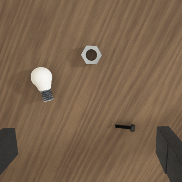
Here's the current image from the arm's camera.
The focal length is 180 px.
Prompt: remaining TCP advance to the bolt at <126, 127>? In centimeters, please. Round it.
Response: Around 14 cm.

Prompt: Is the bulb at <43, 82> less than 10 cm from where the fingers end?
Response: No.

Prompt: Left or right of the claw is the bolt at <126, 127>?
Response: Right.

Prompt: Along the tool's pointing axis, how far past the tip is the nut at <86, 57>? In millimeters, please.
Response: Around 142 mm.

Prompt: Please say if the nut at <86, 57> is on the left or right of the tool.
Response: Left.

